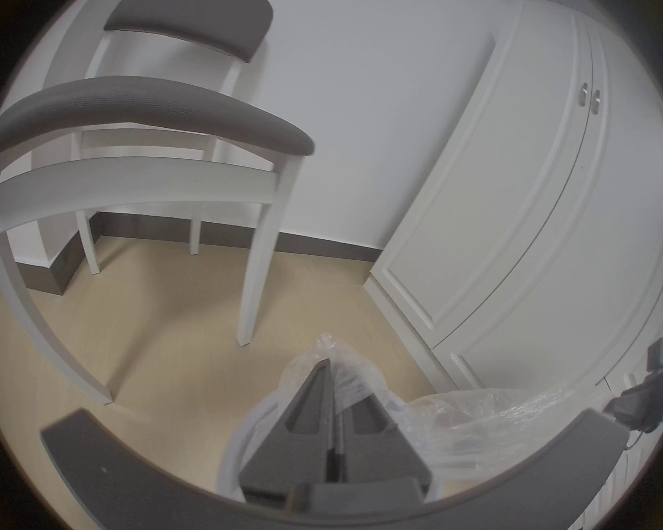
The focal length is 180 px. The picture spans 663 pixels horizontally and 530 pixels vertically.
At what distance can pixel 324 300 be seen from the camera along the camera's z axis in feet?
2.146

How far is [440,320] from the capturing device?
513mm

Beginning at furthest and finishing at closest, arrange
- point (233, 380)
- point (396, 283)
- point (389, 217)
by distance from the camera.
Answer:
point (389, 217)
point (396, 283)
point (233, 380)

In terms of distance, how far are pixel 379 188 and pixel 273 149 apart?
71.7cm

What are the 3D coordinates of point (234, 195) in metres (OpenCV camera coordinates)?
(-0.104, -0.074, 0.177)

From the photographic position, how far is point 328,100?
1.540 ft

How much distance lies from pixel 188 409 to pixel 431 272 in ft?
2.358

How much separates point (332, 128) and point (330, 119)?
0.033 meters

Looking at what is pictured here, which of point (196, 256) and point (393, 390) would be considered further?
point (196, 256)

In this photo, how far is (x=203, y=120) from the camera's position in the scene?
0.096 meters

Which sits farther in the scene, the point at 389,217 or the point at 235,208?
the point at 389,217

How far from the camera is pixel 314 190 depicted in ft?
2.212

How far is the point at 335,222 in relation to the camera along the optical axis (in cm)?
81.7

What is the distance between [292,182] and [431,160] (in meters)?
0.895

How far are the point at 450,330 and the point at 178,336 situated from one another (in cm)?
72.9

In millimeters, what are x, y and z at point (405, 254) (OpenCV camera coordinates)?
(272, -41, 647)

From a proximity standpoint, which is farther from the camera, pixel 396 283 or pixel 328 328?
pixel 396 283

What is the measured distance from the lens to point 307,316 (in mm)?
560

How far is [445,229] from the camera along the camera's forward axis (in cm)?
52.1

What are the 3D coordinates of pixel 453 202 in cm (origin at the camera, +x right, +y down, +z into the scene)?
(38.3, -19.7, 49.9)

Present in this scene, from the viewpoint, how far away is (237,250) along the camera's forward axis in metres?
0.656

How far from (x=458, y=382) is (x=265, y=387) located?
54.2 cm

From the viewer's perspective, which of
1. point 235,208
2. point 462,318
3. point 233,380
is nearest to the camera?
point 233,380
